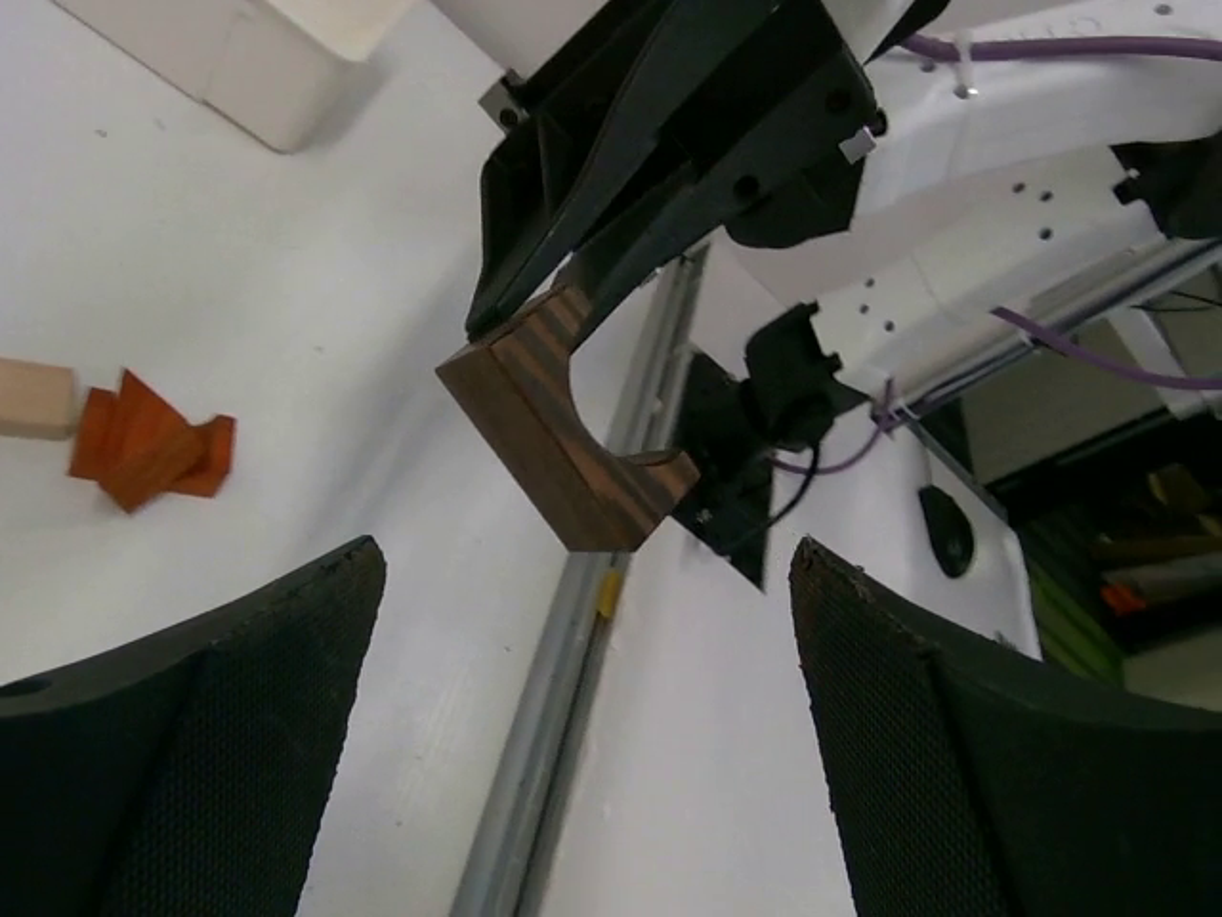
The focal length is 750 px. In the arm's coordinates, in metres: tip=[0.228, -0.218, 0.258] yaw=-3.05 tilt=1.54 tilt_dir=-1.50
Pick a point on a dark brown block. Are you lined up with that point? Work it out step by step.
Dark brown block: at (604, 501)
Going straight down, the gripper lands at: (235, 788)
Gap right in the picture ≈ 0.013 m
Gap up in the picture ≈ 0.023 m
Picture right, in the arm's axes = (cos(yaw), sin(yaw)) = (cos(-3.05), sin(-3.05)) = (-0.996, -0.091)
Picture up, in the arm's axes = (-sin(yaw), cos(yaw)) = (0.091, -0.996)
Move = gap right × picture right + gap up × picture up = 0.013 × (-0.996, -0.091) + 0.023 × (0.091, -0.996) = (-0.011, -0.024) m
New position = tip + move = (0.228, -0.218) + (-0.011, -0.024) = (0.217, -0.242) m
Distance to move = √((-0.011)² + (-0.024)²) = 0.026 m
Lined up (within 0.02 m)? 0.026 ≥ 0.02, so no
